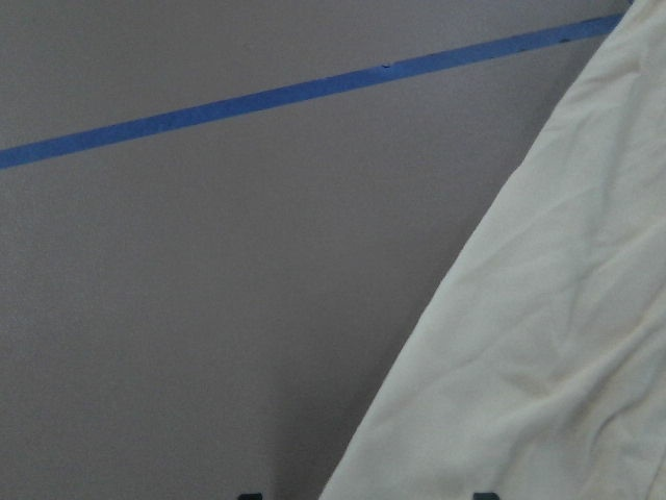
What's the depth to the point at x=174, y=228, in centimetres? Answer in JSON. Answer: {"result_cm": 19.9}
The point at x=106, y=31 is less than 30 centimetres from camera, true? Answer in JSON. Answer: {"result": true}
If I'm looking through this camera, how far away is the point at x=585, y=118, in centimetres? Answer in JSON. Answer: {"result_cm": 20.6}
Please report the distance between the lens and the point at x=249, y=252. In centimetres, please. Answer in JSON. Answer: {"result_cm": 19.5}
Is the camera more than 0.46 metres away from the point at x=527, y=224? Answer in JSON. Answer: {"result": false}
